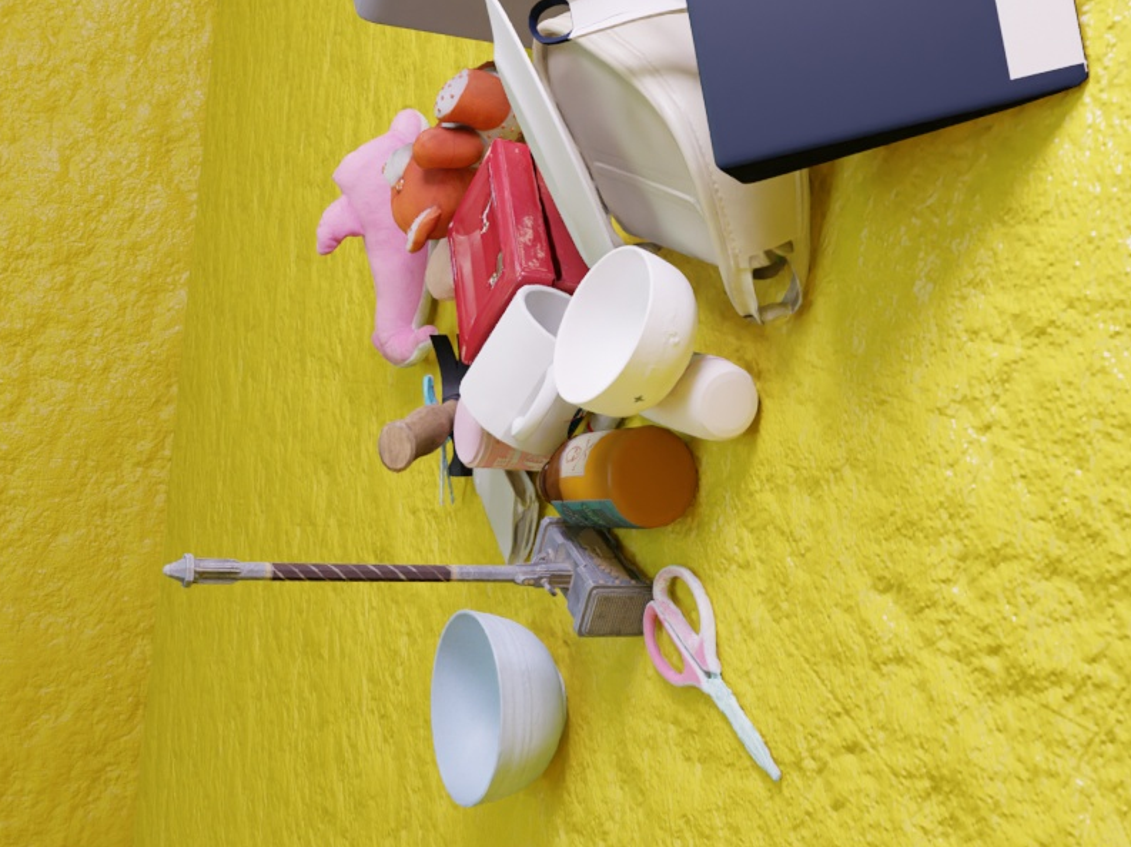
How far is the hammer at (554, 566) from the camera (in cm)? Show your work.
Edges: (165, 566), (641, 627)
True size parallel to the image plane: about 32.1 cm
Apparent size = sqrt((641 - 165)^2 + (627 - 566)^2) = 480 px
Focal length: about 1310 px
Depth = focal length * true size / apparent size = 1310 * 32.1 / 480 = 87.6 cm
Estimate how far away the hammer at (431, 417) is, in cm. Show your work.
Edges: (442, 334), (448, 474)
True size parallel to the image plane: about 11.4 cm
Apparent size = sqrt((448 - 442)^2 + (474 - 334)^2) = 140 px
Depth = focal length * true size / apparent size = 1310 * 11.4 / 140 = 106.7 cm
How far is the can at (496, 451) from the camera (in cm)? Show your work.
Edges: (455, 411), (544, 466)
True size parallel to the image plane: about 8.5 cm
Apparent size = sqrt((544 - 455)^2 + (466 - 411)^2) = 105 px
Depth = focal length * true size / apparent size = 1310 * 8.5 / 105 = 106.0 cm
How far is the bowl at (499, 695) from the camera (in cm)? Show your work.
Edges: (473, 611), (473, 806)
True size parallel to the image plane: about 15.3 cm
Apparent size = 806 - 611 = 195 px
Depth = focal length * true size / apparent size = 1310 * 15.3 / 195 = 102.8 cm
